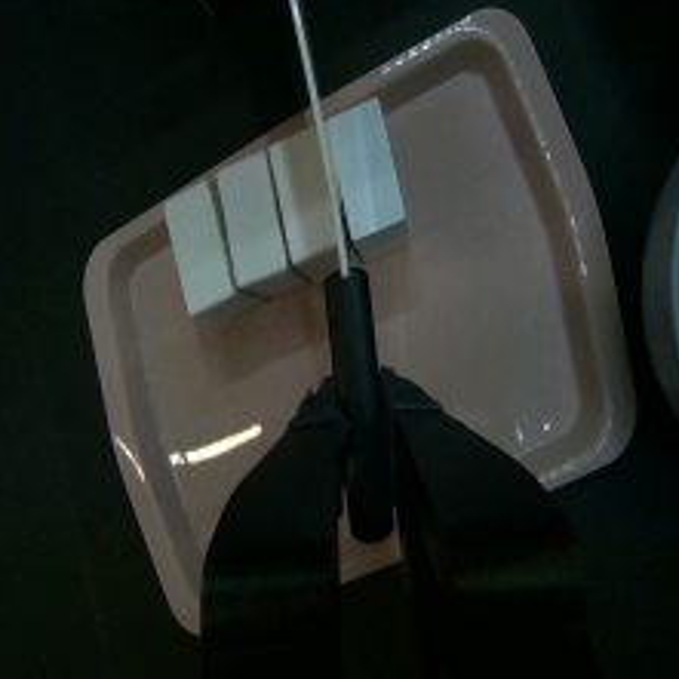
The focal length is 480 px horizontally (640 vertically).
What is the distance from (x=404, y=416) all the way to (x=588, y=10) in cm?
18.8

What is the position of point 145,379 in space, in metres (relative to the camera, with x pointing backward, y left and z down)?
(-0.251, 0.101, 0.016)

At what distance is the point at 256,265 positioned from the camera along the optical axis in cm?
18.9

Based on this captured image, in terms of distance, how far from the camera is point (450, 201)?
225 millimetres

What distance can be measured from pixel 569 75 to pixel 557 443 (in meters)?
0.124

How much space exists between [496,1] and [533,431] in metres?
0.149

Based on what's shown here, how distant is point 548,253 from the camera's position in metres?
0.215

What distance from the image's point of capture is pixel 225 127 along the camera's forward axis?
0.248 meters

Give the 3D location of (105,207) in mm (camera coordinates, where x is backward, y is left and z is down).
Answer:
(-261, 126, -53)

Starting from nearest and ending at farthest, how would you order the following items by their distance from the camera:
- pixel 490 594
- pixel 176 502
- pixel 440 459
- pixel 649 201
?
pixel 490 594 < pixel 440 459 < pixel 649 201 < pixel 176 502

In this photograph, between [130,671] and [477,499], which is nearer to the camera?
[477,499]

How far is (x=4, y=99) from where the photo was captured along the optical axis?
0.276 metres

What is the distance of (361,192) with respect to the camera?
18.3cm

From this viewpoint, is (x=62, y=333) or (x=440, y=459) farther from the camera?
(x=62, y=333)

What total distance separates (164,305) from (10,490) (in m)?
0.123

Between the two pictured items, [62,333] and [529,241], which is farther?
[62,333]

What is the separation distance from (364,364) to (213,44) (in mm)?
191

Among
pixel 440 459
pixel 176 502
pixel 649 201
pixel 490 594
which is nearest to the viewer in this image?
pixel 490 594

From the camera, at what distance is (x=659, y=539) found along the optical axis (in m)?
0.204

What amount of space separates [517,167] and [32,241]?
0.847 ft

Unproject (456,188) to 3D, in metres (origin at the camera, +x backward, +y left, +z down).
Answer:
(-0.224, -0.054, -0.052)

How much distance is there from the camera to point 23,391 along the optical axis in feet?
0.880

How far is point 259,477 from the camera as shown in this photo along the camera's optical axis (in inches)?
3.57
